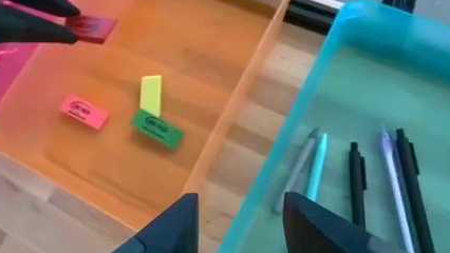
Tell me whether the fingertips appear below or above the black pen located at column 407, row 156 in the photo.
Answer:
below
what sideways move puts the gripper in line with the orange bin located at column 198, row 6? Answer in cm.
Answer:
2.8 centimetres left
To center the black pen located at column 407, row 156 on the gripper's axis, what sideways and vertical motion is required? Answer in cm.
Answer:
15.9 centimetres right, 5.6 centimetres down
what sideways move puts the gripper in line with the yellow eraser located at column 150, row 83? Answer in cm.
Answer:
7.5 centimetres left
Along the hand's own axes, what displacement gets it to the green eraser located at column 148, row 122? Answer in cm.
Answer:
7.3 centimetres left, 3.7 centimetres down, 22.2 centimetres forward
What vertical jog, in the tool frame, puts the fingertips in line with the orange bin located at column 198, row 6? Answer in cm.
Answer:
7.0 centimetres up
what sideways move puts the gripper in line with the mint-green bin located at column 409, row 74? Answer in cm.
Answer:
17.6 centimetres right
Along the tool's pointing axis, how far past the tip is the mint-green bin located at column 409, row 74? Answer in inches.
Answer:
9.2 inches
